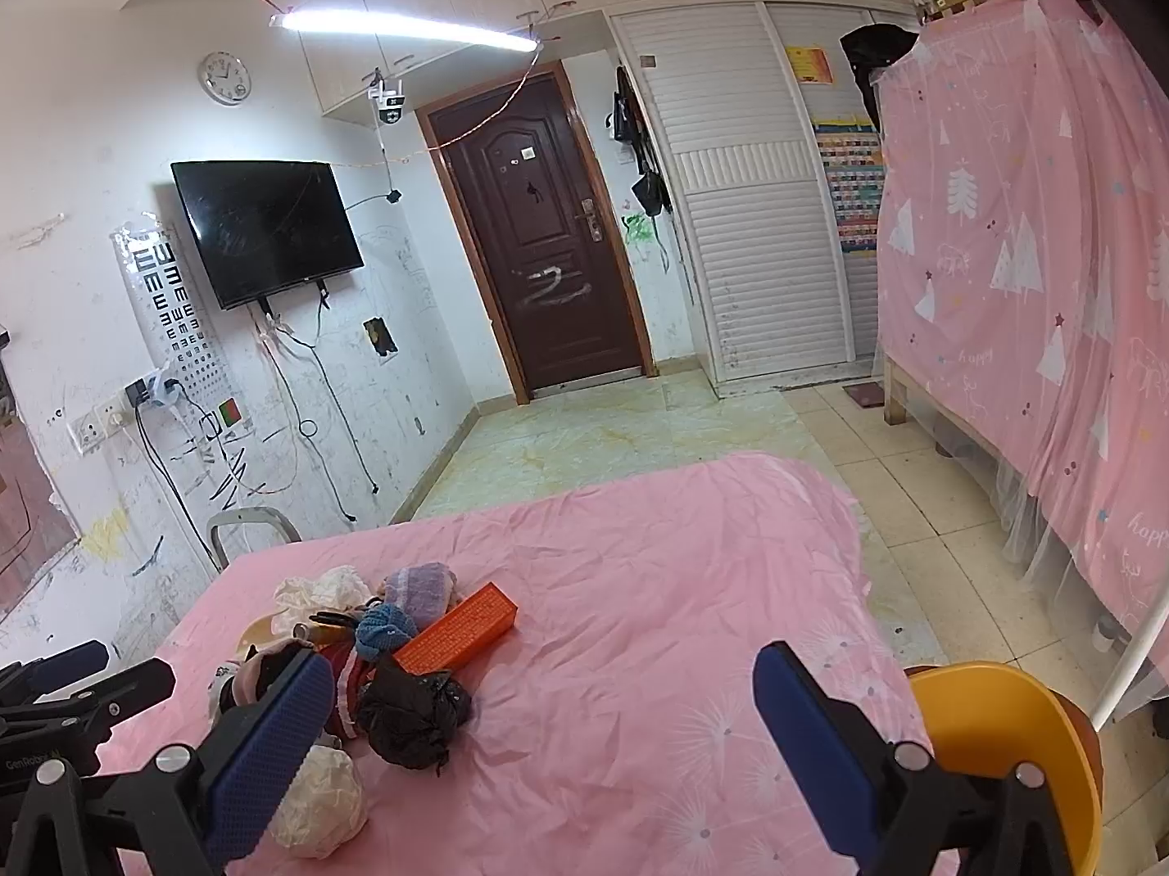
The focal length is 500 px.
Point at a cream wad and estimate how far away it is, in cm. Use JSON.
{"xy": [319, 805], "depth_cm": 17.4}
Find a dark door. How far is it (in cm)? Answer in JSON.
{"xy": [545, 232], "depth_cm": 265.5}
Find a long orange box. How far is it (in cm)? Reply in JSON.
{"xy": [459, 629], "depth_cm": 27.3}
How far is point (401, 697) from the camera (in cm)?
20.0
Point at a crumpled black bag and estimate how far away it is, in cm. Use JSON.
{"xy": [414, 719], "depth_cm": 20.1}
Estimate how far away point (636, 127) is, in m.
1.770
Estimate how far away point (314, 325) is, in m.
1.742
